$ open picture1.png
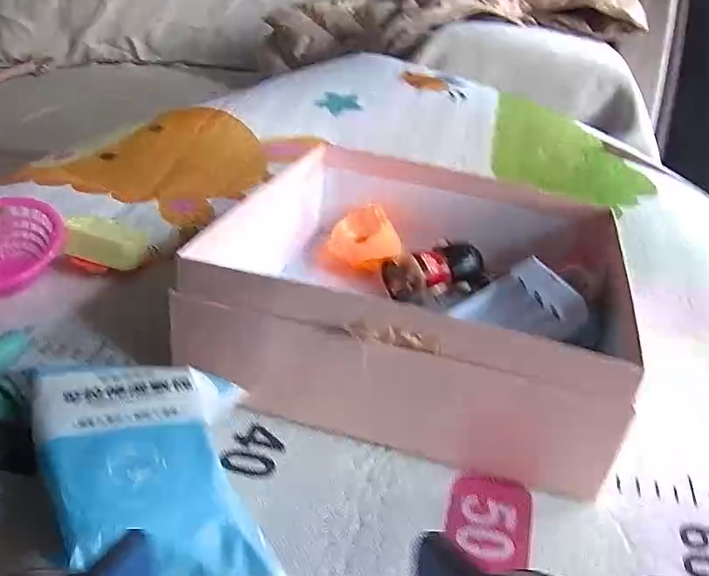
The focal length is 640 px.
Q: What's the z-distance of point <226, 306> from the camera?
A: approximately 27.0 cm
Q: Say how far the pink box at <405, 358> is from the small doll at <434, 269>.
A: approximately 14.1 cm
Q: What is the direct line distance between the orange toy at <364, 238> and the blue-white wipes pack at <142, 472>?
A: approximately 25.0 cm
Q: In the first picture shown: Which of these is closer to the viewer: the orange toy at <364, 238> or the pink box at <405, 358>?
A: the pink box
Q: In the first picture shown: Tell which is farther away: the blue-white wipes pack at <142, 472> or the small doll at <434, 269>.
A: the small doll
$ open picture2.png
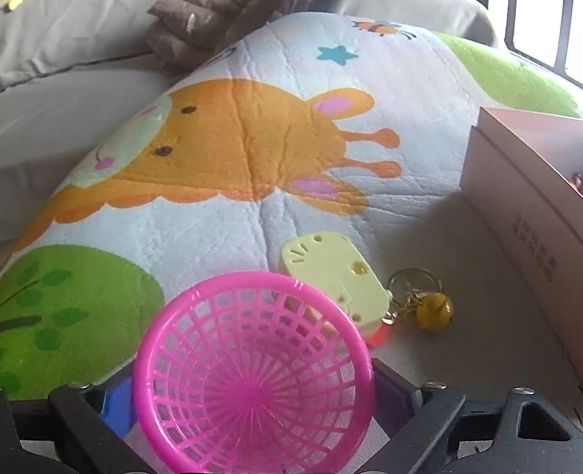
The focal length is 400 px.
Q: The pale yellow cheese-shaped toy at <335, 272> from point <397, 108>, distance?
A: approximately 25.7 cm
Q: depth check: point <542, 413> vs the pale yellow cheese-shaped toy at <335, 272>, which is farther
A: the pale yellow cheese-shaped toy at <335, 272>
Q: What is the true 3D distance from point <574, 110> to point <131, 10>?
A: approximately 112.5 cm
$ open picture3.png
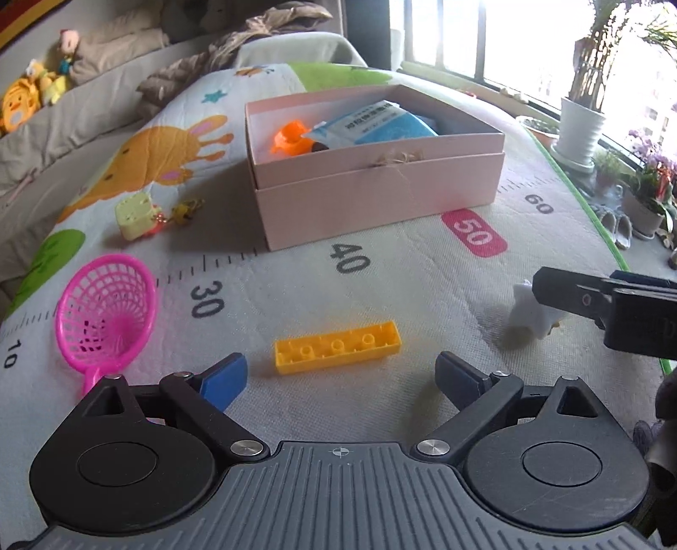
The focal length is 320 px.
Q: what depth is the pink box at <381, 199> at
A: approximately 22.2 cm
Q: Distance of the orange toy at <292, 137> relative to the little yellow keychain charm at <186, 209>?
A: approximately 15.2 cm
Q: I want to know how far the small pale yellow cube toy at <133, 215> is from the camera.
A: approximately 24.1 cm
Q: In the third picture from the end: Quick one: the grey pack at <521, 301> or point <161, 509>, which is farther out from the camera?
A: the grey pack at <521, 301>
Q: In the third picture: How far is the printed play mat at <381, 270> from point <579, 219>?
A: approximately 21.9 cm
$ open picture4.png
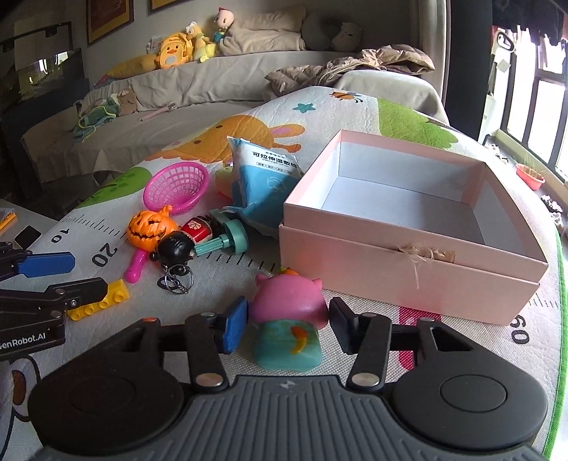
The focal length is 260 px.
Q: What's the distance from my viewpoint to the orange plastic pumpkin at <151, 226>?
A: approximately 21.6 cm
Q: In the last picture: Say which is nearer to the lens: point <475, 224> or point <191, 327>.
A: point <191, 327>
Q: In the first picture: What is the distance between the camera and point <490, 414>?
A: approximately 25.4 cm
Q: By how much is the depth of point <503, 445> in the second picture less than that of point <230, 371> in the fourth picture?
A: 8.6 cm
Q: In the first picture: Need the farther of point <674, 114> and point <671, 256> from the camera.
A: point <674, 114>
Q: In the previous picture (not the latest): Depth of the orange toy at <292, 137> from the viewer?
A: approximately 33.5 cm
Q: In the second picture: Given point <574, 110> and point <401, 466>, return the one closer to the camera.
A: point <401, 466>
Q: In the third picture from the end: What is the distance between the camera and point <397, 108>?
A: approximately 37.8 cm
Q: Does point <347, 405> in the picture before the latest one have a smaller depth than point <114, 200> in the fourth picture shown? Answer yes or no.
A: yes
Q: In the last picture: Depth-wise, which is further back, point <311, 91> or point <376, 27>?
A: point <376, 27>
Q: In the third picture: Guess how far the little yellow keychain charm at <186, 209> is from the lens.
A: approximately 25.6 cm
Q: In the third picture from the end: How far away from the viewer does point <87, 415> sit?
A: approximately 7.4 cm
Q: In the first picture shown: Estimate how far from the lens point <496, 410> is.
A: approximately 25.2 cm
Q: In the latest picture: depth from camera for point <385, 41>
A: approximately 100.8 cm
